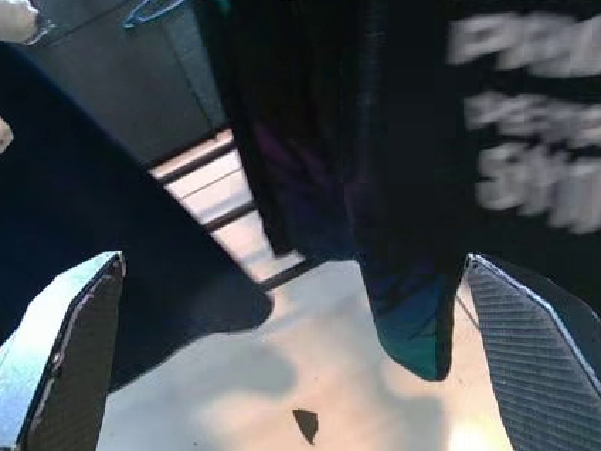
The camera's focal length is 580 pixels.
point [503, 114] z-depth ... 229 millimetres
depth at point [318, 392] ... 780 millimetres
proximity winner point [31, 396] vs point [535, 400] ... point [31, 396]
